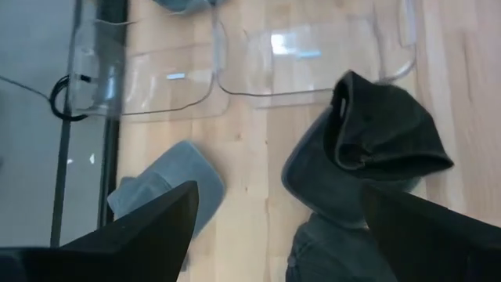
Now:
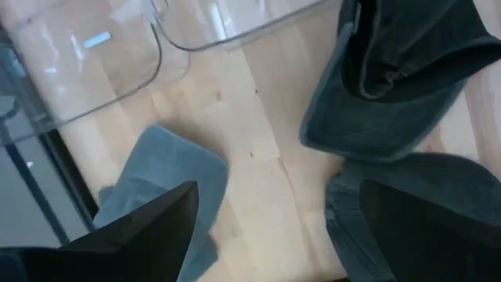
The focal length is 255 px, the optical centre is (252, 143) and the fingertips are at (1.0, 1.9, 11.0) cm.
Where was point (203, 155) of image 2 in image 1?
[211, 173]
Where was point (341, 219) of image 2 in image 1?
[300, 271]
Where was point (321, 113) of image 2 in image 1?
[302, 165]
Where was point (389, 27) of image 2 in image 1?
[369, 123]
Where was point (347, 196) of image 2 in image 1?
[310, 250]
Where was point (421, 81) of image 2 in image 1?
[387, 170]
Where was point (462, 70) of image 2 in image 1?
[419, 171]
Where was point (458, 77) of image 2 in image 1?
[415, 175]
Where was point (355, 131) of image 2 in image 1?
[328, 192]
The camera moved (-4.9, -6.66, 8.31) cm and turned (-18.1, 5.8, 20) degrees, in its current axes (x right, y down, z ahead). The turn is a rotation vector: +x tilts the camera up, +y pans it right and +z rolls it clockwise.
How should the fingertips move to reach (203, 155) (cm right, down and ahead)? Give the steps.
Match in image 1: (211, 173)
Lens distortion: small
Without the rotation = (211, 173) rotated by (18.1, -5.8, -20) degrees = (183, 110)
Shift in y = 110 − 155 = -45 px
Pixels from centre = 110 − 143 = -33 px
Depth = (focal length × move down − pixels from centre × move ahead) / shift = (255 × (-6.66) − (-33) × 8.31) / (-45) = (-1698.3 − (-274.23)) / (-45) = -1424.07 / (-45) = 31.6 cm
Right of the camera = (x − centre x) × depth / focal length = (203 − 252) × 31.6 / 255 = -6.1 cm
Down from the camera = (y − centre y) × depth / focal length = (155 − 143) × 31.6 / 255 = 1.5 cm
From the fingertips = (right, down, depth) − fingertips = (-6.1, 1.5, 31.6) − (1.0, 1.9, 11.0) = (-7.1, -0.4, 20.6) cm
Between the fingers? no
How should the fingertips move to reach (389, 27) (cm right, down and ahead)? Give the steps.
Match in image 1: (369, 123)
Lens distortion: small
Without the rotation = (369, 123) rotated by (18.1, -5.8, -20) degrees = (320, 3)
Shift in x = 320 − 389 = -69 px
Pixels from centre = 320 − 252 = 68 px
Depth = (focal length × move right − pixels from centre × move ahead) / shift = (255 × (-4.9) − 68 × 8.31) / (-69) = (-1249.5 − 565.08) / (-69) = -1814.58 / (-69) = 26.3 cm
Right of the camera ≈ 14.3 cm
Down from the camera ≈ -12.2 cm
From the fingertips = (right, down, depth) − fingertips = (14.3, -12.2, 26.3) − (1.0, 1.9, 11.0) = (13.3, -14.1, 15.3) cm
Between the fingers? no
